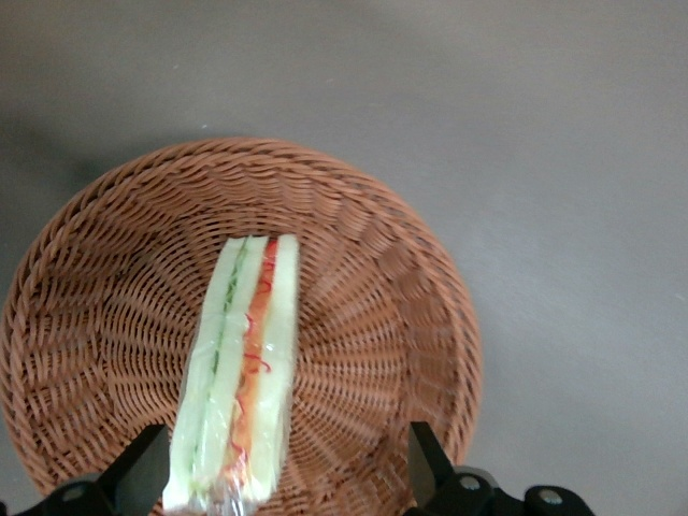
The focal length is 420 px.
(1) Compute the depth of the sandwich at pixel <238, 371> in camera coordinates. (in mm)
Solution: Approx. 210 mm.
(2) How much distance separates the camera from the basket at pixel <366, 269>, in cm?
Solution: Approx. 29 cm.
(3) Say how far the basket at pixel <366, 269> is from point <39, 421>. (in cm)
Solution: Approx. 23 cm.
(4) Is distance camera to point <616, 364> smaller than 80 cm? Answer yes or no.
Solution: Yes.
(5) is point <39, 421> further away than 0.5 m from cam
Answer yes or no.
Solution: No.
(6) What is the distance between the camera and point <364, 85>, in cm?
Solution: Approx. 28 cm.
